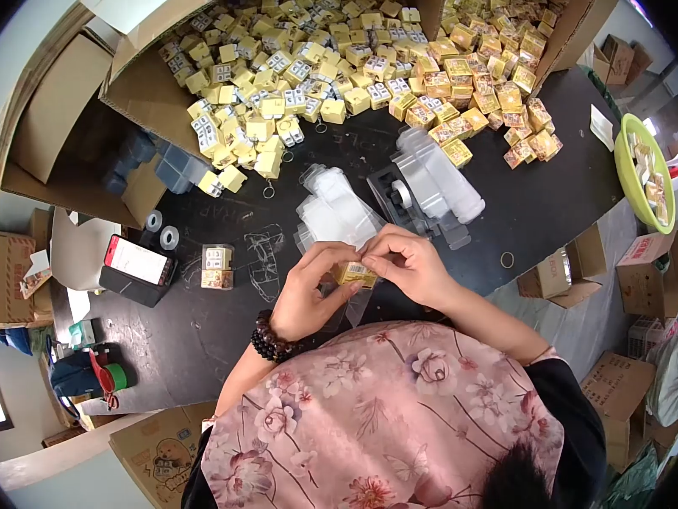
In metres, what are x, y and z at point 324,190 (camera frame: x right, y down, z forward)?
(-0.025, -0.115, 0.455)

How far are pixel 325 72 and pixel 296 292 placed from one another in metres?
0.454

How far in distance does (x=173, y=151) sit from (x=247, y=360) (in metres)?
0.499

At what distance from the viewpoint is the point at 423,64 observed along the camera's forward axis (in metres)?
0.396

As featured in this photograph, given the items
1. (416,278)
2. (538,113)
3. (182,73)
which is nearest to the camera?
(416,278)

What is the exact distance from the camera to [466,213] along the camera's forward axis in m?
0.410

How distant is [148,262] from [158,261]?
23 millimetres

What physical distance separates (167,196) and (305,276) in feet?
1.765

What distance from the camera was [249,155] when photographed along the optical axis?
1.580 ft

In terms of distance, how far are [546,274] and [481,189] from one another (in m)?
0.615

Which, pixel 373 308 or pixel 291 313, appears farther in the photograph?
pixel 373 308

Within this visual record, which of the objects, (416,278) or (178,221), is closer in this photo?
(416,278)

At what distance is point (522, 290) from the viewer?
915mm

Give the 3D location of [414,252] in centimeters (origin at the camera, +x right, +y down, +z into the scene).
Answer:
(8.5, -0.2, 28.6)

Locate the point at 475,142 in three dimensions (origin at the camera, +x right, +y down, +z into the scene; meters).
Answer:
(0.293, -0.241, 0.464)

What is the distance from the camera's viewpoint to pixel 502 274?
0.431 metres

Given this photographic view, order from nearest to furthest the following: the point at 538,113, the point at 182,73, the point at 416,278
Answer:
the point at 416,278
the point at 538,113
the point at 182,73

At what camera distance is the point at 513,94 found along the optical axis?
354 mm

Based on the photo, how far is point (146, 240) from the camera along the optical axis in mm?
456

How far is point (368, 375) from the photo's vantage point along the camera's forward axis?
237 mm

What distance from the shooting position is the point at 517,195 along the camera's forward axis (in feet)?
1.454

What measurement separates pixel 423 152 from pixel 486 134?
192 mm
